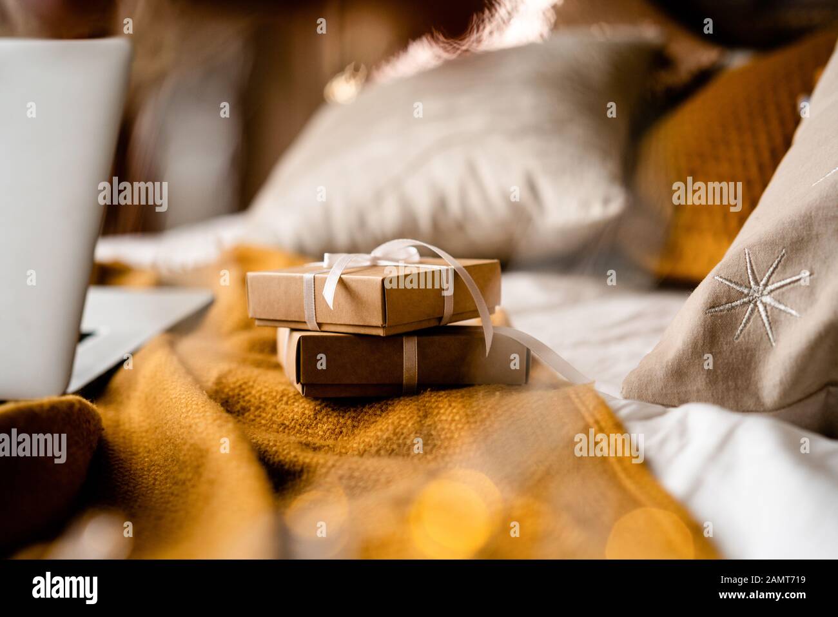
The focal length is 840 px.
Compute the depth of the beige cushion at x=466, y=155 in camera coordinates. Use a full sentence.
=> The distance from the camera to the beige cushion at x=466, y=155 is 814 millimetres.
